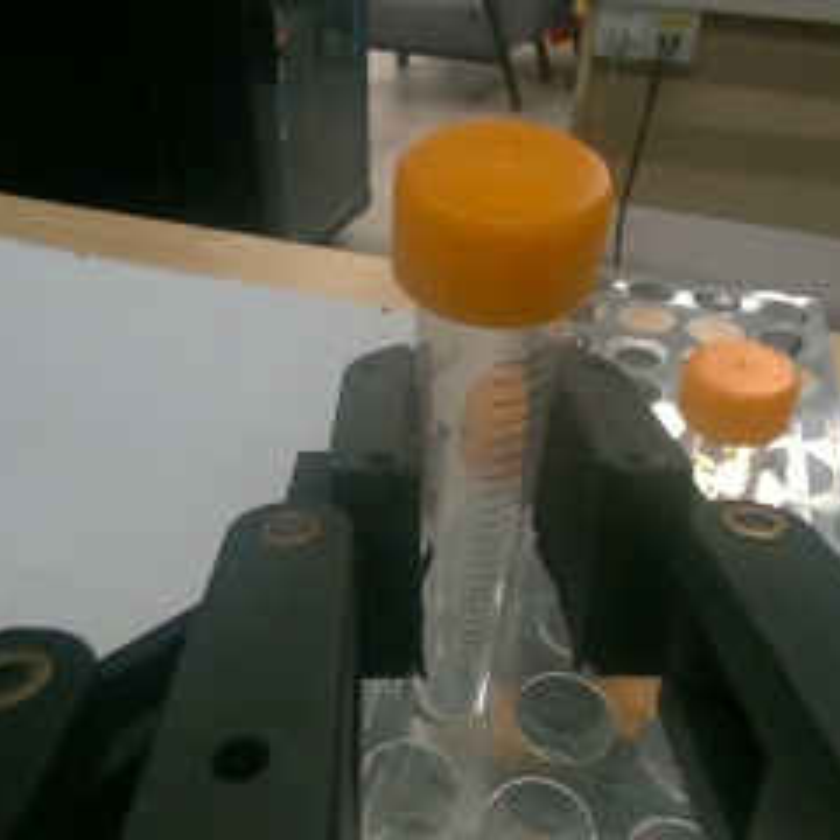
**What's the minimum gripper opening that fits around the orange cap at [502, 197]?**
approx. 1.8 centimeters

